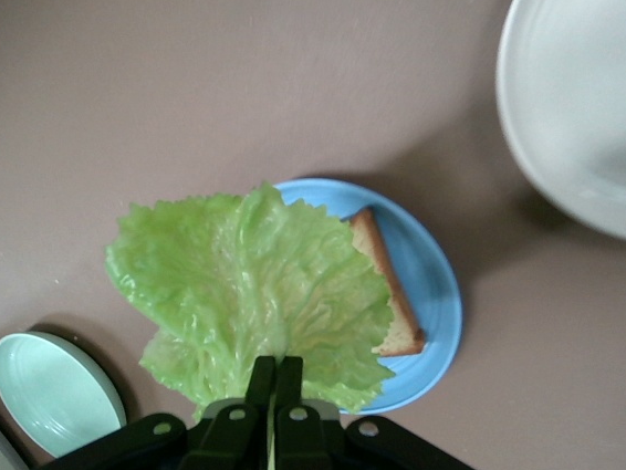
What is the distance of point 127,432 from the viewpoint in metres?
0.109

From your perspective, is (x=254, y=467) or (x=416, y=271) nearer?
(x=254, y=467)

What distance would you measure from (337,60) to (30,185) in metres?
0.343

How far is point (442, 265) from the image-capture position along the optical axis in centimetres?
28.5

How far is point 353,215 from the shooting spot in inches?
11.67

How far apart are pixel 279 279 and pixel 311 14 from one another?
0.673ft

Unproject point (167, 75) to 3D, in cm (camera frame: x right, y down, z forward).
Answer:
(-11.5, -12.6, 33.3)

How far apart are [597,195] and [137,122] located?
0.340 metres

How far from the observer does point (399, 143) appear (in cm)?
29.0

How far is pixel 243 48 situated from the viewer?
305 mm

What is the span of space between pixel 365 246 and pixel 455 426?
182mm

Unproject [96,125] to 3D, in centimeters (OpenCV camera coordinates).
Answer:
(-19.2, -9.7, 37.4)

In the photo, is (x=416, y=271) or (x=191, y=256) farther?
(x=416, y=271)

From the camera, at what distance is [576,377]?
1.006 ft

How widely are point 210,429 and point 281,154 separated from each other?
0.240 m

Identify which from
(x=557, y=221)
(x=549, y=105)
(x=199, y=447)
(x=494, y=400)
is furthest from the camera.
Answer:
(x=494, y=400)

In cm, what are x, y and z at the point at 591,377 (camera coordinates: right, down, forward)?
(19.7, 10.1, 30.3)

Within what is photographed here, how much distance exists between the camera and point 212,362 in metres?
0.162

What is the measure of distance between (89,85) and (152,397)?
33.4 cm

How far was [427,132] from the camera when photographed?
11.05 inches

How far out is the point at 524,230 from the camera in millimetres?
281

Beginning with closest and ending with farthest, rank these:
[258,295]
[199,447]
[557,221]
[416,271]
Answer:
[199,447], [258,295], [557,221], [416,271]

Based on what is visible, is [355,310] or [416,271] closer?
[355,310]
